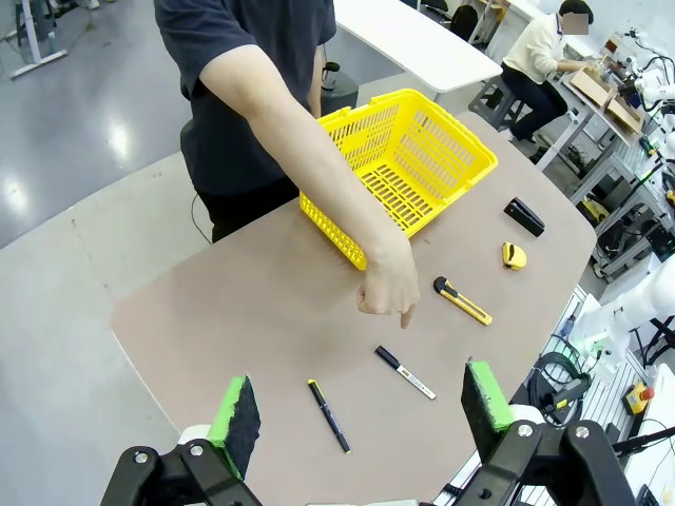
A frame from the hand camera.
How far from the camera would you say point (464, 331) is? 71.5 cm
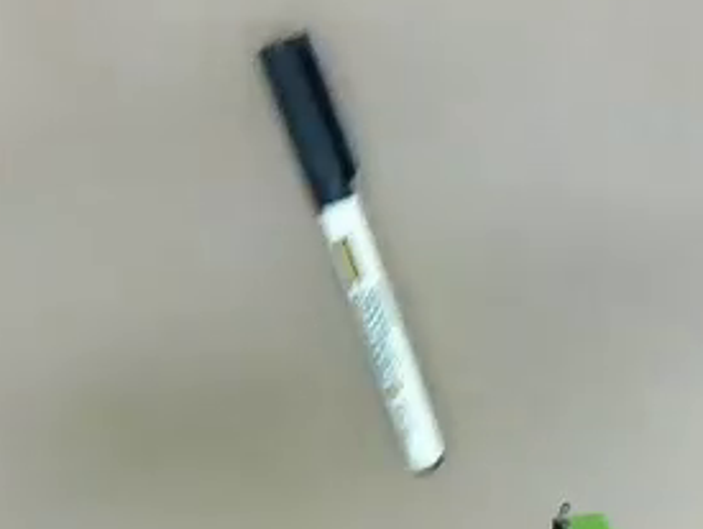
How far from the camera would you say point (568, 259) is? 28.3 cm
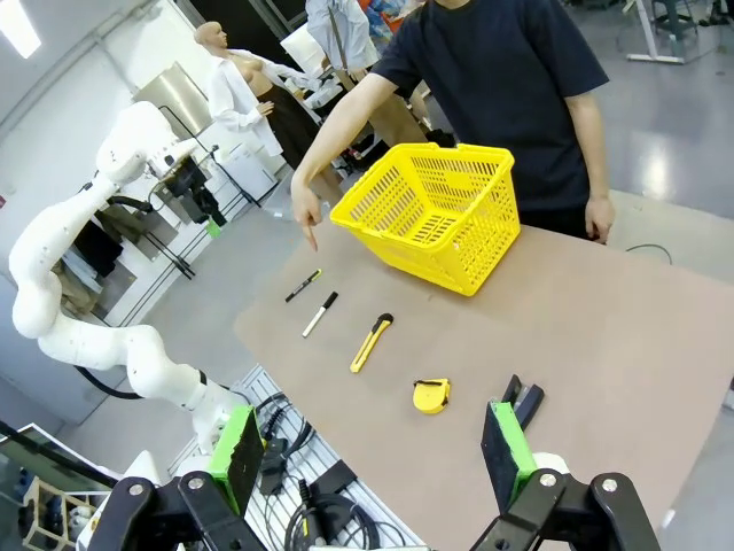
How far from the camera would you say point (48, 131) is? 310.9 cm
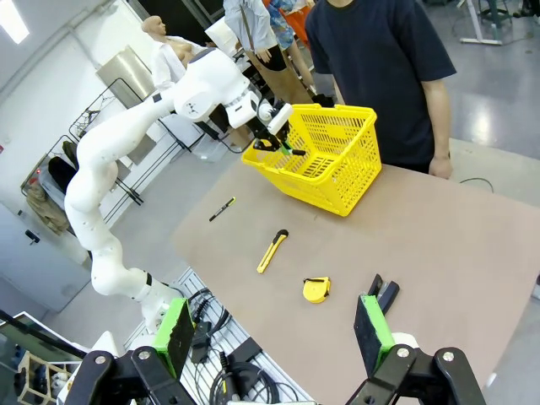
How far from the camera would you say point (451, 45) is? 252.7 cm
